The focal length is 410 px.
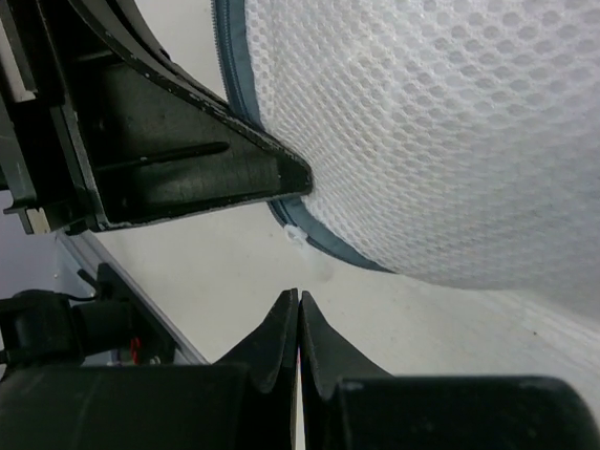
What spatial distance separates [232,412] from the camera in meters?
0.034

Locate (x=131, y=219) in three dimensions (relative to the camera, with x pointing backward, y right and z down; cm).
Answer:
(-16.1, -6.6, -0.2)

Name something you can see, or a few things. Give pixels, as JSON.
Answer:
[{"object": "bag", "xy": [461, 116]}]

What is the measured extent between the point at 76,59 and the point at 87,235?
53.8cm

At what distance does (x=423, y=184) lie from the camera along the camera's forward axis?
12.4 centimetres

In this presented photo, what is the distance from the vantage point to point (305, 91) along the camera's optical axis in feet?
0.457

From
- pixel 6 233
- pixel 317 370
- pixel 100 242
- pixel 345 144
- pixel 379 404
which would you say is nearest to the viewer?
pixel 379 404

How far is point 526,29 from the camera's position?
86 mm

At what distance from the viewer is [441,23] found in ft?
0.315

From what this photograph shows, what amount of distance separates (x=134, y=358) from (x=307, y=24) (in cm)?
48.5

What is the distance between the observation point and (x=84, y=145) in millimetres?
147

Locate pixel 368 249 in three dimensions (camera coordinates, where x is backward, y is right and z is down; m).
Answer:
(-0.155, 0.026, 0.009)

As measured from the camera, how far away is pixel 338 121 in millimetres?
135

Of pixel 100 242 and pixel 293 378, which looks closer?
pixel 293 378

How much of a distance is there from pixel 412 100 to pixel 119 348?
51.2 cm

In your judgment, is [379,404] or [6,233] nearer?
[379,404]

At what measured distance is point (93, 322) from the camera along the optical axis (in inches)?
18.45

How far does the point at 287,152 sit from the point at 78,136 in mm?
75
